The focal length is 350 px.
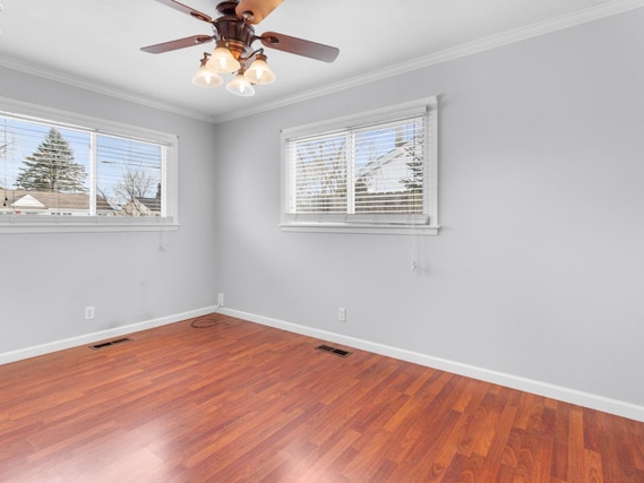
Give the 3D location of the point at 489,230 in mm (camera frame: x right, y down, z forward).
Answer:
(1309, -88, 2754)

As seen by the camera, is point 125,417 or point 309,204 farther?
point 309,204

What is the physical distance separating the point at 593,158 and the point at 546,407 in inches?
67.0

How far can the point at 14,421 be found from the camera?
84.8 inches

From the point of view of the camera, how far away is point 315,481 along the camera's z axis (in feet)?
5.52

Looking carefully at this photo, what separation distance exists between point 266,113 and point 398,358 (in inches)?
121

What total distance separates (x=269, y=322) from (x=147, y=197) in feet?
6.72

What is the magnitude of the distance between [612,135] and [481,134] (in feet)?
2.66

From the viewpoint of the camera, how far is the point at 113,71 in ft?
10.7

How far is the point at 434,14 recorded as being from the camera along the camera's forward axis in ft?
7.81

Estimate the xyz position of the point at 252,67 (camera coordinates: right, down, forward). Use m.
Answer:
(-0.42, -1.06, 2.13)

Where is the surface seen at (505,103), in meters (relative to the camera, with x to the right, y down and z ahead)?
(1.39, -1.05, 2.67)

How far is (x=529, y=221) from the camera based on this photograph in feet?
8.50

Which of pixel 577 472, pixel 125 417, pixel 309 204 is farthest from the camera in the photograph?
pixel 309 204

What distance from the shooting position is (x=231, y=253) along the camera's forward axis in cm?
460

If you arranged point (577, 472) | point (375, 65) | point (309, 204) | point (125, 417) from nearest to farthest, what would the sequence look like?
1. point (577, 472)
2. point (125, 417)
3. point (375, 65)
4. point (309, 204)

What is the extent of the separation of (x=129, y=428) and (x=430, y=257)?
248 centimetres

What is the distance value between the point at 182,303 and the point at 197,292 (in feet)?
0.79

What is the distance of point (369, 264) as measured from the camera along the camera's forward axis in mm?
3393

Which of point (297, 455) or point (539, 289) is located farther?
point (539, 289)

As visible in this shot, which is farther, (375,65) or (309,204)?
(309,204)

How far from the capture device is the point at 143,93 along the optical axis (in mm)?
3817

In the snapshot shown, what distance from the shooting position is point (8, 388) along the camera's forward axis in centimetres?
258
